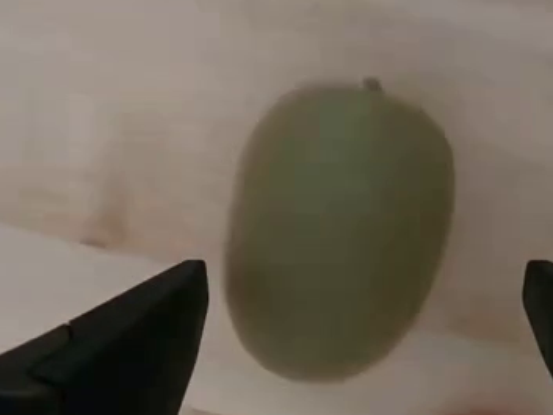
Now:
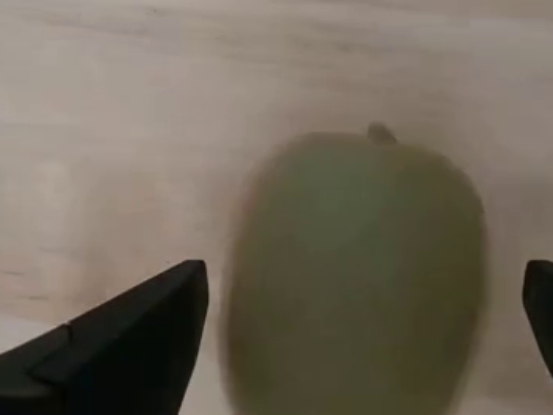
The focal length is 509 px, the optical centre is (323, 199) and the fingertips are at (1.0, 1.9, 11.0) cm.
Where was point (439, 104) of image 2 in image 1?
[425, 67]
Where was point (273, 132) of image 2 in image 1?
[281, 85]
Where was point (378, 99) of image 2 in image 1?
[373, 59]
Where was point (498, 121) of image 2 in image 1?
[476, 88]
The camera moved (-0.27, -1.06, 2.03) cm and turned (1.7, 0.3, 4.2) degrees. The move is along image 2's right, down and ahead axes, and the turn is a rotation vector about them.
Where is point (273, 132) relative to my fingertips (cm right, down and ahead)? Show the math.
Match in image 1: (281, 85)
Lens distortion: small
With the camera's turn undone = (281, 85) rotated by (-1.7, -0.3, -4.2) degrees = (271, 104)
Disparity in y = 104 - 132 = -28 px
Pixels from centre = 104 - 199 = -95 px
Depth = (focal length * move down - pixels from centre * move ahead) / disparity = (509 * (-1.06) - (-95) * 2.03) / (-28) = (-539.54 - (-192.85)) / (-28) = -346.69 / (-28) = 12.4 cm
Right of the camera = (x - centre x) * depth / focal length = (273 - 323) * 12.4 / 509 = -1.2 cm
Down from the camera = (y - centre y) * depth / focal length = (132 - 199) * 12.4 / 509 = -1.6 cm
Offset = (right, down, depth) - fingertips = (-1.2, -1.6, 12.4) - (1.0, 1.9, 11.0) = (-2.2, -3.5, 1.4) cm
Between the fingers? no
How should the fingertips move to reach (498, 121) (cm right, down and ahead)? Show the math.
Match in image 1: (476, 88)
Lens distortion: small
With the camera's turn undone = (476, 88) rotated by (-1.7, -0.3, -4.2) degrees = (464, 93)
Disparity in x = 464 - 498 = -34 px
Pixels from centre = 464 - 323 = 141 px
Depth = (focal length * move right - pixels from centre * move ahead) / disparity = (509 * (-0.27) - 141 * 2.03) / (-34) = (-137.43 - 286.23) / (-34) = -423.66 / (-34) = 12.5 cm
Right of the camera = (x - centre x) * depth / focal length = (498 - 323) * 12.5 / 509 = 4.3 cm
Down from the camera = (y - centre y) * depth / focal length = (121 - 199) * 12.5 / 509 = -1.9 cm
Offset = (right, down, depth) - fingertips = (4.3, -1.9, 12.5) - (1.0, 1.9, 11.0) = (3.3, -3.8, 1.5) cm
Between the fingers? no
